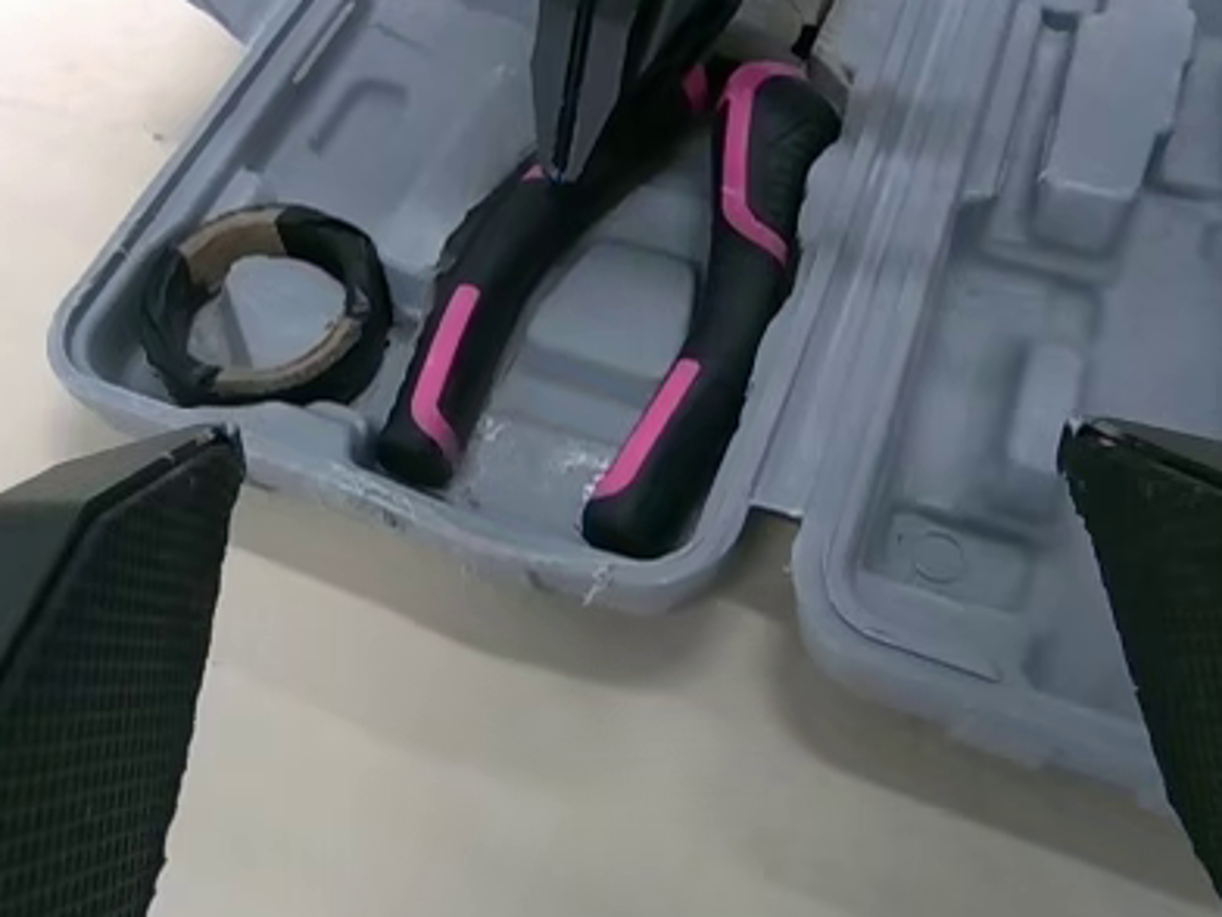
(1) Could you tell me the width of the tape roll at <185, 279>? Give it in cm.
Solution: 4.4
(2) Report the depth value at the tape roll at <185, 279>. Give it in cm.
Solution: 21.7
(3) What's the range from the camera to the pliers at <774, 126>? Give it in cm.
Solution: 21.9
